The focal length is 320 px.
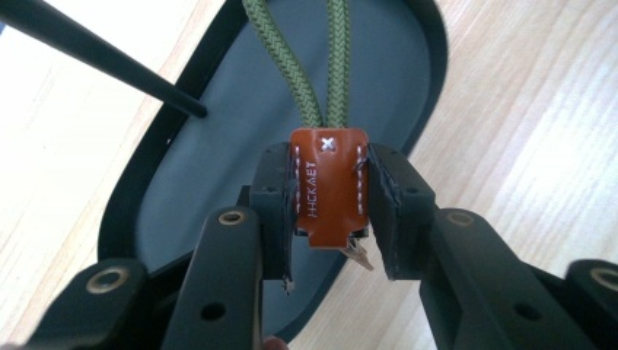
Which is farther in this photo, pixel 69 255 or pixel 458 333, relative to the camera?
pixel 69 255

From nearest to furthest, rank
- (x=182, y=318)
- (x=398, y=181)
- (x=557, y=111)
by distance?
(x=182, y=318) → (x=398, y=181) → (x=557, y=111)

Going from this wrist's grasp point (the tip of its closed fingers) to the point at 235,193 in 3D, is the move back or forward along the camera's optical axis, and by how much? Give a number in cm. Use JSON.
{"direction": "forward", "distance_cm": 12.6}

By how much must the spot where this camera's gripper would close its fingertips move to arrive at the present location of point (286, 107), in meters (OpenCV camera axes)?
(-0.021, -0.045, 0.125)

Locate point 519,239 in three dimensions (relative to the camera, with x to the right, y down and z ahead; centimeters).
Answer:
(14.8, 4.5, 22.0)

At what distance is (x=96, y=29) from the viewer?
0.241 m

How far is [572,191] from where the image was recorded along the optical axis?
0.219 m

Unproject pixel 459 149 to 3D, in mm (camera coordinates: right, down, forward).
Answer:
(107, -18, 224)

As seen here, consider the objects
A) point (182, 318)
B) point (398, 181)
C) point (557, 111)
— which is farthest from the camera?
point (557, 111)

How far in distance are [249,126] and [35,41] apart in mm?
182

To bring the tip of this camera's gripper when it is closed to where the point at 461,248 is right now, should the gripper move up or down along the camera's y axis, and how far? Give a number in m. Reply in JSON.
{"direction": "down", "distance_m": 0.020}

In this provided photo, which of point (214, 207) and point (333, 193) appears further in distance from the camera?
point (214, 207)

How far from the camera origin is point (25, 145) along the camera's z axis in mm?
242

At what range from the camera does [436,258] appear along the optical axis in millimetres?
74

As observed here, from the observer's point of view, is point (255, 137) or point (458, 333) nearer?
point (458, 333)

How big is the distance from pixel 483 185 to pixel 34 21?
250 millimetres

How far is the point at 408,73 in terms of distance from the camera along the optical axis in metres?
0.229

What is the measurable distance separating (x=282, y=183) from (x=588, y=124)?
0.246m

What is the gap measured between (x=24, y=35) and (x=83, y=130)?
88mm

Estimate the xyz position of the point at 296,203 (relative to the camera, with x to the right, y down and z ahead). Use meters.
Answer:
(-0.004, 0.009, 0.098)

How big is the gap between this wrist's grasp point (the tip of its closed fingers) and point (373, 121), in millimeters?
133

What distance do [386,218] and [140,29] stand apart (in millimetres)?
247

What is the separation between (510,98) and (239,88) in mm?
195

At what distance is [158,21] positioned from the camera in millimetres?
239

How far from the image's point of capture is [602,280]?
60mm

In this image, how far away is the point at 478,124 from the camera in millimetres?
223

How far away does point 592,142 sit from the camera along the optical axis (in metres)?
0.218
